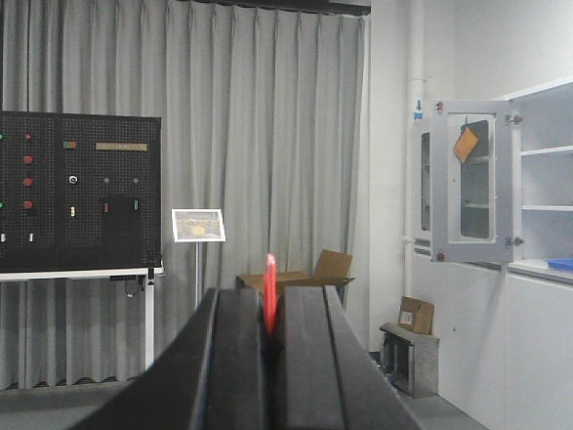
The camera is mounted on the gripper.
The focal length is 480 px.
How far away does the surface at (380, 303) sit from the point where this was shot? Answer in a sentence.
The estimated depth of the surface at (380, 303) from the camera is 3.42 metres.

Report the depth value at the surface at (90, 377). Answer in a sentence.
The camera's distance to the surface at (90, 377) comes out to 2.98 metres.

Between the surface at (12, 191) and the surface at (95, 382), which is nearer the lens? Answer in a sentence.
Between the surface at (95, 382) and the surface at (12, 191), the lens is nearest to the surface at (12, 191).

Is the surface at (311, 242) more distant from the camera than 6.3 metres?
no

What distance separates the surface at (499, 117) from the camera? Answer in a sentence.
The estimated depth of the surface at (499, 117) from the camera is 2.39 metres.

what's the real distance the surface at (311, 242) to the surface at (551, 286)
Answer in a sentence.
The surface at (551, 286) lies at a distance from the surface at (311, 242) of about 1.57 metres.

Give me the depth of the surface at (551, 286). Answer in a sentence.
Looking through the camera, the surface at (551, 286) is about 2.17 metres away.

